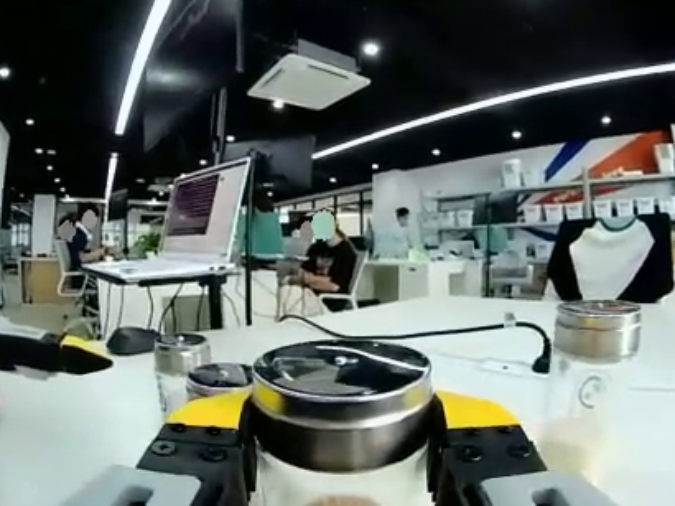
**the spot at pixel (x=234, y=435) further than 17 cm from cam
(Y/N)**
N

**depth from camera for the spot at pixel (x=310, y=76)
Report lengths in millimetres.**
2902 mm

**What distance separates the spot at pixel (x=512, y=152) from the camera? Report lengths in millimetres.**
4806 mm

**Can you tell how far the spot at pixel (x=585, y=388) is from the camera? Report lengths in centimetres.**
13.3 cm

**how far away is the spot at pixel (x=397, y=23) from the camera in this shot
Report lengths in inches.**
104.5 in

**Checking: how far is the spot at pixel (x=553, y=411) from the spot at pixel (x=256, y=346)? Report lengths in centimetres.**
45.9 cm

